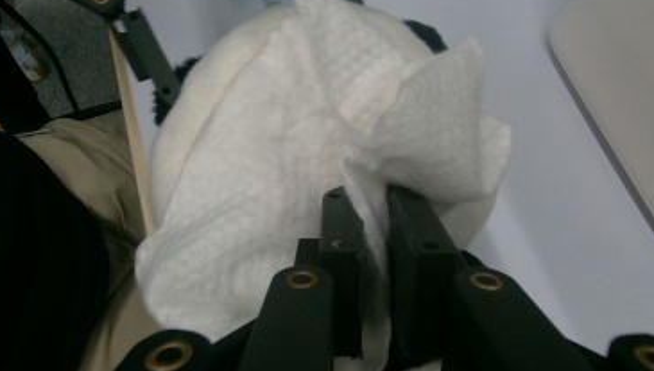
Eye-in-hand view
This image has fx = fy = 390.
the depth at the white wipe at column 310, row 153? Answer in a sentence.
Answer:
The distance between the camera and the white wipe at column 310, row 153 comes out to 4.5 inches.
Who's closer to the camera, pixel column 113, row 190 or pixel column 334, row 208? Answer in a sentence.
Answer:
Looking at pixel column 113, row 190 and pixel column 334, row 208, what sits nearer the lens is pixel column 334, row 208.
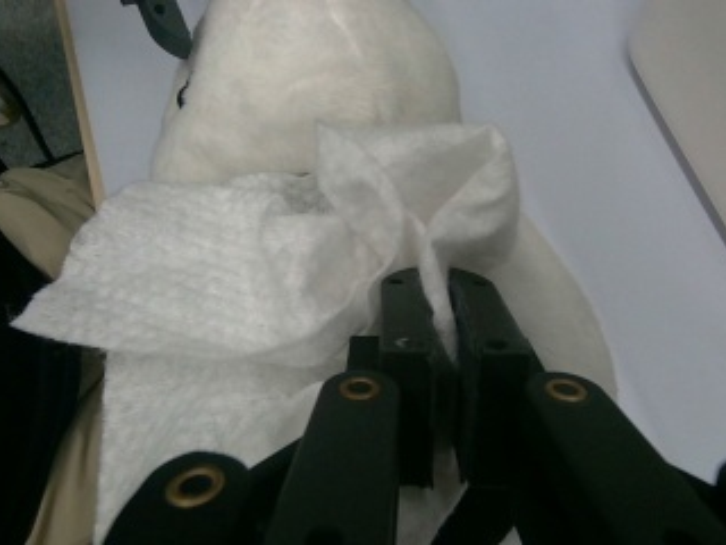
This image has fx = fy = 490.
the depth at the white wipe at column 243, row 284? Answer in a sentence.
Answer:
The distance between the camera and the white wipe at column 243, row 284 comes out to 5.2 inches.
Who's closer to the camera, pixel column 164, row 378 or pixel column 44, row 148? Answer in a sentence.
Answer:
Looking at pixel column 164, row 378 and pixel column 44, row 148, what sits nearer the lens is pixel column 164, row 378.
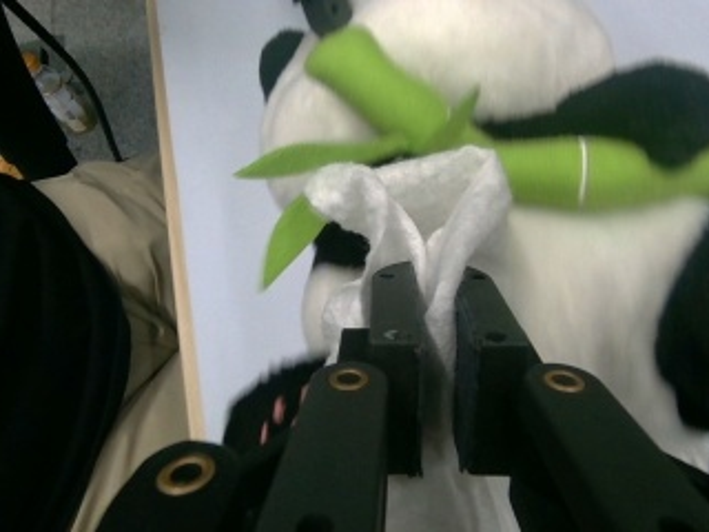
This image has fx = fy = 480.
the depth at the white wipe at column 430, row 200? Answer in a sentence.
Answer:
The distance between the camera and the white wipe at column 430, row 200 comes out to 4.6 inches.
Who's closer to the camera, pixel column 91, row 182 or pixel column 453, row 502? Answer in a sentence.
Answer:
Looking at pixel column 91, row 182 and pixel column 453, row 502, what sits nearer the lens is pixel column 453, row 502.
